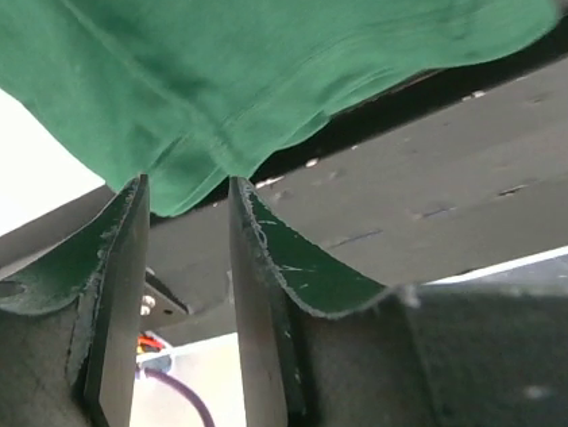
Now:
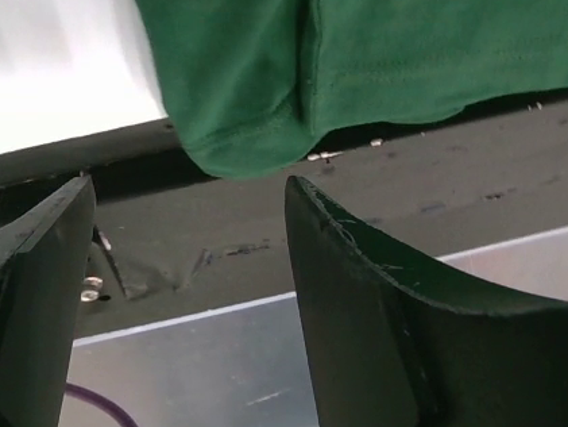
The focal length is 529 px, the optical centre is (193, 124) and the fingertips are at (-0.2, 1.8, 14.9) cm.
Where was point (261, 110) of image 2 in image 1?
[150, 165]
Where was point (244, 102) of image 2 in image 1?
[137, 161]
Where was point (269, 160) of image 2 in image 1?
[175, 200]
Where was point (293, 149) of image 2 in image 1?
[186, 190]
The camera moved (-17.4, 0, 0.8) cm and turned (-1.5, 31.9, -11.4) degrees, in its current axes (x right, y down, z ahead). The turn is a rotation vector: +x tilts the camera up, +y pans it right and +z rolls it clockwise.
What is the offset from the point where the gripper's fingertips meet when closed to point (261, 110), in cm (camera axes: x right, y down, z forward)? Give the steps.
Same point in image 1: (150, 165)
Lens distortion: small
With the camera's turn undone = (150, 165) rotated by (1.5, -31.9, 11.4) degrees = (-205, 113)
Disparity in x = -205 − 261 = -466 px
Pixels from centre = -205 − 193 = -398 px
Depth = (focal length × move right − pixels from centre × move ahead) ÷ disparity = (529 × (-17.4) − (-398) × 0.8) ÷ (-466) = (-9204.6 − (-318.4)) ÷ (-466) = -8886.2 ÷ (-466) = 19.1 cm
Right of the camera = (x − centre x) × depth ÷ focal length = (261 − 193) × 19.1 ÷ 529 = 2.5 cm
Down from the camera = (y − centre y) × depth ÷ focal length = (110 − 124) × 19.1 ÷ 529 = -0.5 cm
From the fingertips = (right, down, depth) − fingertips = (2.5, -0.5, 19.1) − (-0.2, 1.8, 14.9) = (2.7, -2.3, 4.2) cm
Would the fingertips close on that exact spot? no
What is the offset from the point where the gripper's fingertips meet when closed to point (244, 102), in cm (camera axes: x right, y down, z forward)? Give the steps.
Same point in image 1: (137, 161)
Lens distortion: small
With the camera's turn undone = (137, 161) rotated by (1.5, -31.9, 11.4) degrees = (-224, 105)
Disparity in x = -224 − 244 = -468 px
Pixels from centre = -224 − 193 = -417 px
Depth = (focal length × move right − pixels from centre × move ahead) ÷ disparity = (529 × (-17.4) − (-417) × 0.8) ÷ (-468) = (-9204.6 − (-333.6)) ÷ (-468) = -8871 ÷ (-468) = 19.0 cm
Right of the camera = (x − centre x) × depth ÷ focal length = (244 − 193) × 19.0 ÷ 529 = 1.8 cm
Down from the camera = (y − centre y) × depth ÷ focal length = (102 − 124) × 19.0 ÷ 529 = -0.8 cm
From the fingertips = (right, down, depth) − fingertips = (1.8, -0.8, 19.0) − (-0.2, 1.8, 14.9) = (2.0, -2.6, 4.1) cm
Would the fingertips close on that exact spot? no
